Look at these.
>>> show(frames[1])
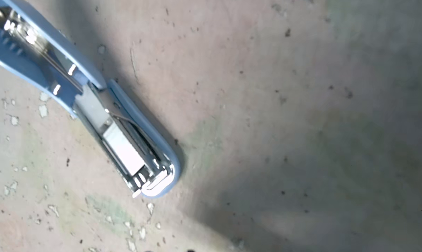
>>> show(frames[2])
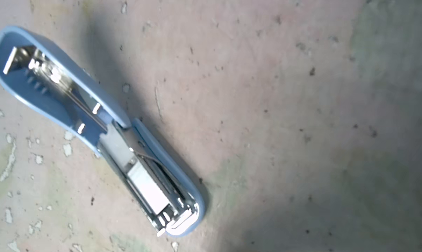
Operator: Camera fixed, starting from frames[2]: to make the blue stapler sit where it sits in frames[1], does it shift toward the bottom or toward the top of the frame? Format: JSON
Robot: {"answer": "toward the top"}
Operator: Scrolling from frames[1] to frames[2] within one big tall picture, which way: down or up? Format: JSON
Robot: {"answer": "up"}
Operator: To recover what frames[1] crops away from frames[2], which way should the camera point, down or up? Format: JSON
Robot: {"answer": "up"}
